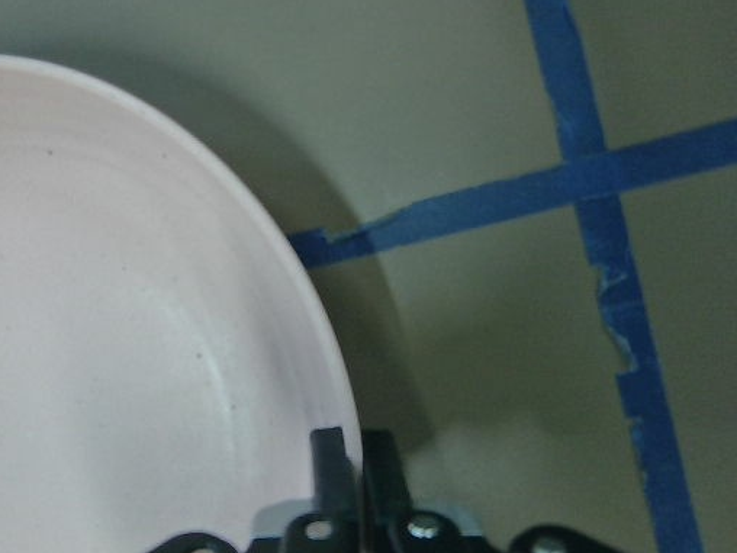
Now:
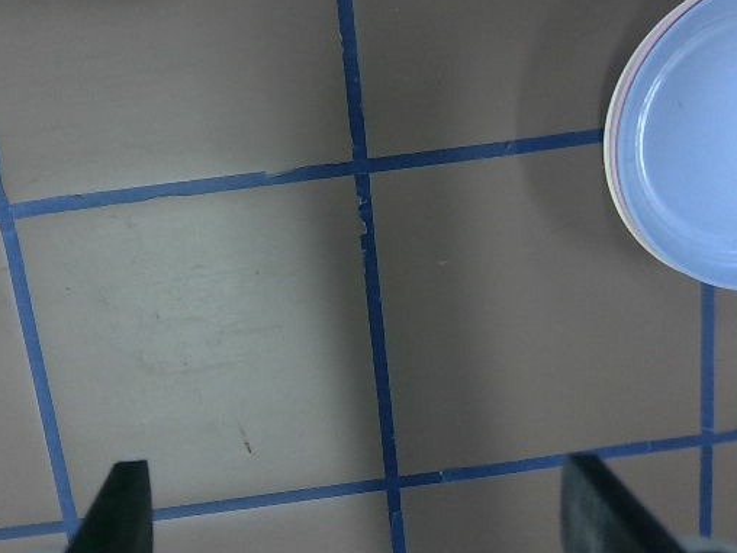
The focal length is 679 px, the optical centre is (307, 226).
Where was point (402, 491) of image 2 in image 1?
out of view
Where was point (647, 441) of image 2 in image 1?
out of view
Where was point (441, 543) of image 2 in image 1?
out of view
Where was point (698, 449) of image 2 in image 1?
out of view
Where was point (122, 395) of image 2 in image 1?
out of view
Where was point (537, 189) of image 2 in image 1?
out of view
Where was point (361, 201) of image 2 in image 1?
[626, 366]
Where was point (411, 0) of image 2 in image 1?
out of view
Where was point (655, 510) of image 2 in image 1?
out of view
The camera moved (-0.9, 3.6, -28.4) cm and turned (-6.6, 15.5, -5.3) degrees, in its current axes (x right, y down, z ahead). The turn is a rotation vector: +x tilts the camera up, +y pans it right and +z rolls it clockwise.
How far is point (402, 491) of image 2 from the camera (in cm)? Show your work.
Match in image 1: out of view, so can't triangulate
Estimated depth ≈ 52.4 cm
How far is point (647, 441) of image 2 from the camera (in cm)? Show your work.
Match in image 1: out of view, so can't triangulate
Estimated depth ≈ 52.3 cm
